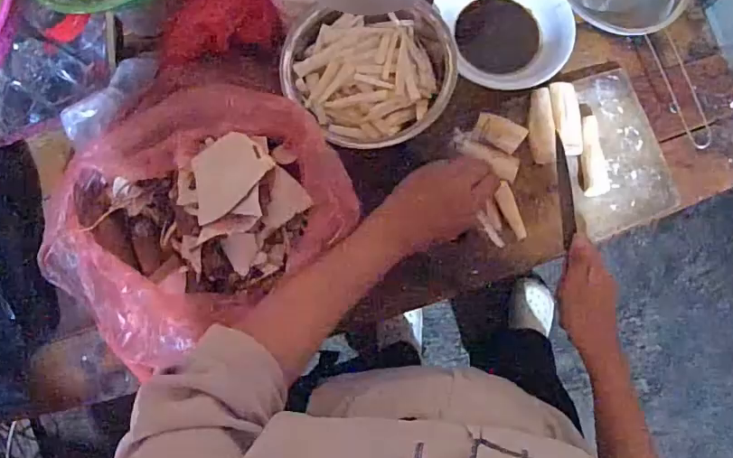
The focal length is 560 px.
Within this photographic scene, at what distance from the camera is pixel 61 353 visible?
57.0cm

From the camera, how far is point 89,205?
57.9 cm

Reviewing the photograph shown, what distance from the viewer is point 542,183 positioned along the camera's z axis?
58.0 cm

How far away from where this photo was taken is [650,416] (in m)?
1.286

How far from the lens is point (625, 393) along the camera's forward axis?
435mm

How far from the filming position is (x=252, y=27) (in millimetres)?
521

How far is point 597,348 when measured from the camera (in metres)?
0.455

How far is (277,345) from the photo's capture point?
47.1 cm
